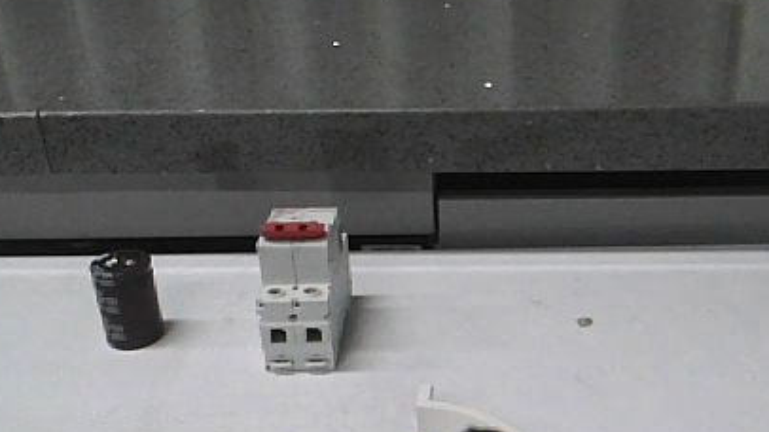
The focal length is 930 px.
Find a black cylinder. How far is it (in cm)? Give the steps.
Location: (125, 292)
Opposite edges: (117, 250), (137, 347)
Size in pixels = sqrt((137 - 117)**2 + (347 - 250)**2) = 99 px
Real size ~ 5.2 cm
Depth = focal length * real size / size in pixels = 930 * 5.2 / 99 = 48.8 cm
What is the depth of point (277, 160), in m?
0.553
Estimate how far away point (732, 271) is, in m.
0.555
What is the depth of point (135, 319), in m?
0.490
